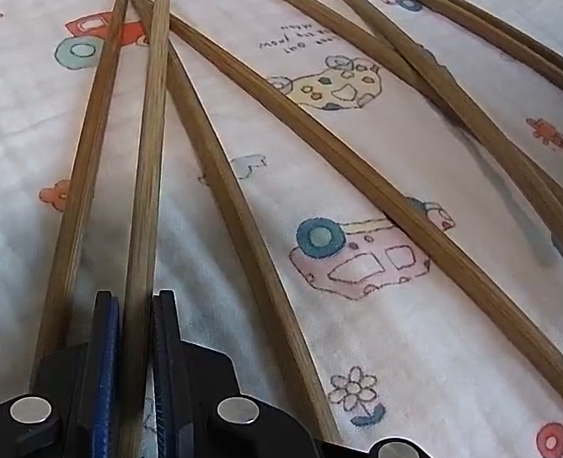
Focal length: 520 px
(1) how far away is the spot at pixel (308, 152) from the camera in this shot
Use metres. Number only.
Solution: 0.167
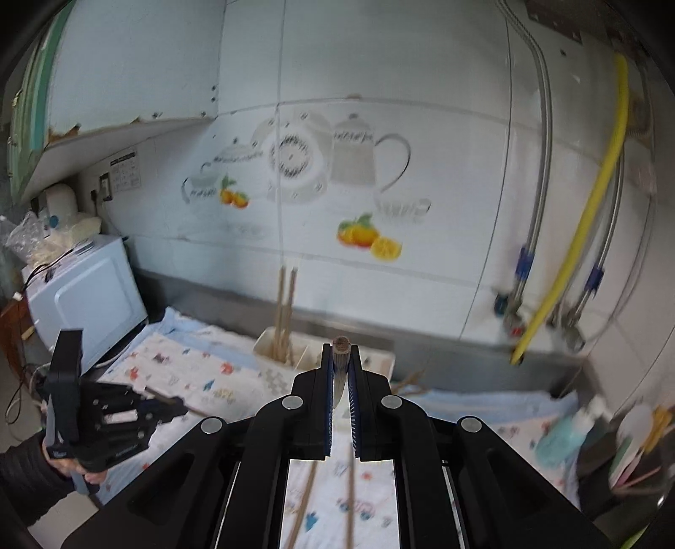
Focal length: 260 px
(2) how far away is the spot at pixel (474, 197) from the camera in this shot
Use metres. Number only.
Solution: 0.303
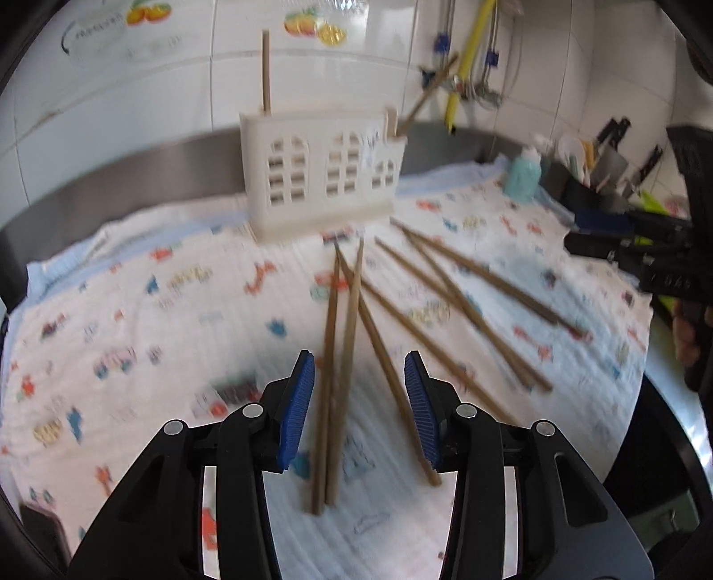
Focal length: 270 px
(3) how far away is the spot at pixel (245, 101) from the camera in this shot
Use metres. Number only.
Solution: 0.290
